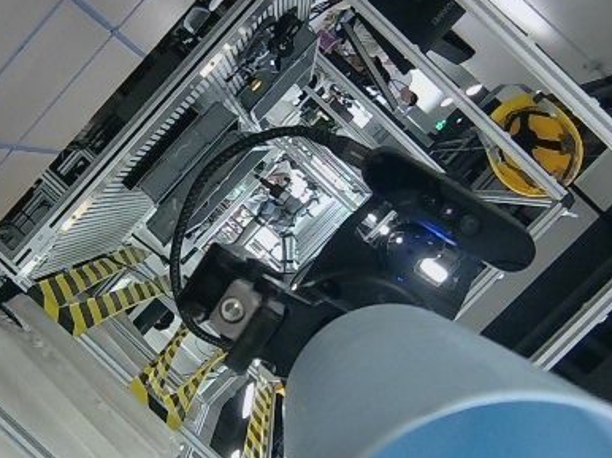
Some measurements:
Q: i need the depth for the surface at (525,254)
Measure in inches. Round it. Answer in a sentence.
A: Seen from the camera, the surface at (525,254) lies at a depth of 13 in.
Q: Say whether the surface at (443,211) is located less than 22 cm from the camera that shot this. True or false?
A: False
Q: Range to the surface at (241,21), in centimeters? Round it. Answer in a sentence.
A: The depth of the surface at (241,21) is 185 cm.
